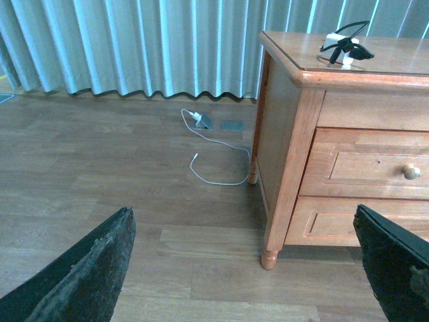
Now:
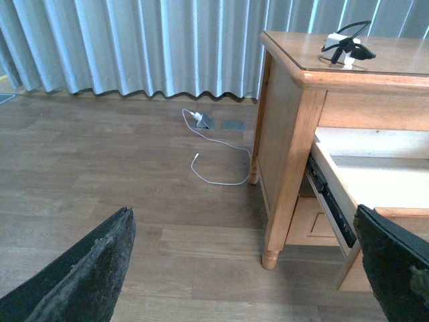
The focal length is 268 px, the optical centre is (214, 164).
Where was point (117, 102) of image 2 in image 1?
[116, 102]
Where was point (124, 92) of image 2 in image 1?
[123, 93]
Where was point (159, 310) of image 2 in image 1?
[158, 311]
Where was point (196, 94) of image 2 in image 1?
[195, 94]
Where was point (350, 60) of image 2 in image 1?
[348, 59]
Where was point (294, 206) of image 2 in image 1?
[293, 206]
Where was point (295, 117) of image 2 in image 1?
[294, 117]
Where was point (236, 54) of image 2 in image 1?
[235, 54]
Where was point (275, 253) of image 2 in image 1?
[274, 253]
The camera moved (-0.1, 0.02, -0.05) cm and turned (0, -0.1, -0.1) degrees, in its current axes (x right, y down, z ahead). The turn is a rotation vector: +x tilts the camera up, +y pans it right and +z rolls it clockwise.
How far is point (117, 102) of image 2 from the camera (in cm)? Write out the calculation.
Match in image 1: (116, 102)
Lens distortion: small
Without the rotation = (116, 102) rotated by (0, 0.1, 0.1) degrees = (117, 102)
Shift in x = 117 - 117 = 0 px, too small to triangulate
Depth: about 167.9 cm
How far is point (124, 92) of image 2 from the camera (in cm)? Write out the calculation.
Match in image 1: (123, 93)
Lens distortion: small
Without the rotation = (123, 93) rotated by (0, 0.1, 0.1) degrees = (124, 93)
Shift in y = 93 - 92 = 1 px, too small to triangulate
Depth: about 171.6 cm
